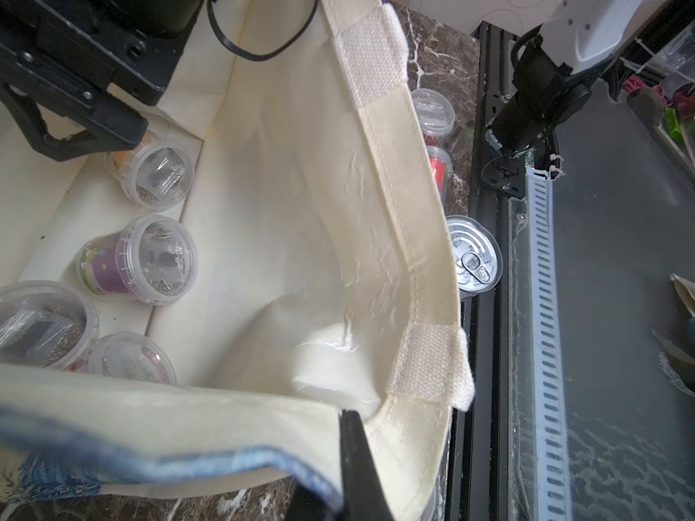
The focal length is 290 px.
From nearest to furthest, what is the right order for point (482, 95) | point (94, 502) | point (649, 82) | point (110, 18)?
1. point (110, 18)
2. point (94, 502)
3. point (482, 95)
4. point (649, 82)

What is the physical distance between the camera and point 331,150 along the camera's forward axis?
18.2cm

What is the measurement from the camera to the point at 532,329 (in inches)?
14.24

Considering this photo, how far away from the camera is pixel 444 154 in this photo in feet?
1.145

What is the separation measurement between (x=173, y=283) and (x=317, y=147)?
0.176 m

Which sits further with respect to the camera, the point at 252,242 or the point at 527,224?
the point at 527,224

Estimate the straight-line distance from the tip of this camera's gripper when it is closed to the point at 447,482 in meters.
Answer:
0.257

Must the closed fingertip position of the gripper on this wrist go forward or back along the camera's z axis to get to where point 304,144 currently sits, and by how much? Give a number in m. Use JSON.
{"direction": "forward", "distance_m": 0.106}

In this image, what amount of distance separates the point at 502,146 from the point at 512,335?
10.64 inches

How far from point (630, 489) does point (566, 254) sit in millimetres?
256

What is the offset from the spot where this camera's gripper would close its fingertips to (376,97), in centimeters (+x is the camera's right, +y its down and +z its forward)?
(1.9, -13.2, 6.1)

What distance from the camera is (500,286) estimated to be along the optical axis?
37.5cm

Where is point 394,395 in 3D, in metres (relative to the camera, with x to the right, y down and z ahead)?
(0.022, 0.059, 0.137)

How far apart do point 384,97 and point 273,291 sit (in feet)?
0.604

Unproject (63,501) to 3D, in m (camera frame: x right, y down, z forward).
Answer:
(-0.213, 0.169, 0.210)

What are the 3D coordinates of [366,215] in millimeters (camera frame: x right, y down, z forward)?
(11, -26, 181)

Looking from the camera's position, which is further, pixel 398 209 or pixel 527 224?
pixel 527 224

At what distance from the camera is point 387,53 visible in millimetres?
151

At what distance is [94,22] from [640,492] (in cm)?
56.4

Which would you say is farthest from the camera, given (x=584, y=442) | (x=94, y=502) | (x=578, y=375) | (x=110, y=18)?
(x=578, y=375)

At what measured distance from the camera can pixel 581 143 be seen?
1.740 ft

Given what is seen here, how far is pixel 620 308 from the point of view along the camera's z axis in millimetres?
407

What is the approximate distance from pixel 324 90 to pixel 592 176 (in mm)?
538

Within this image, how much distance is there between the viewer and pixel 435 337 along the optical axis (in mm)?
152

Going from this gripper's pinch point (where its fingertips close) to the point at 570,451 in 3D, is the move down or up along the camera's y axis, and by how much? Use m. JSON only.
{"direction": "down", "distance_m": 0.139}

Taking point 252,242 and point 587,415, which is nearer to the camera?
point 252,242

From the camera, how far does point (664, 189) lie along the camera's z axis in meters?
0.534
